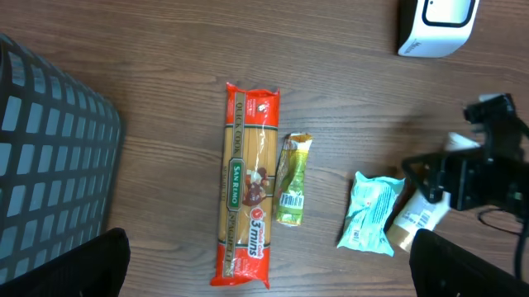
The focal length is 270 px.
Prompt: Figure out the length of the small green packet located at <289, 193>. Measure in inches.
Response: About 5.5 inches.

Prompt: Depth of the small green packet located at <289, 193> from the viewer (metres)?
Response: It's 0.386 metres away.

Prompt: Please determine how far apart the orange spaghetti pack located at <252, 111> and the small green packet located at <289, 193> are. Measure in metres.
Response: Somewhere around 0.135 metres.

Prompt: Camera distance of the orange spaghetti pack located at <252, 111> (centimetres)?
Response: About 41.0 centimetres from the camera.

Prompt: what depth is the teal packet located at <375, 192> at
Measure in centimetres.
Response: About 42.1 centimetres.

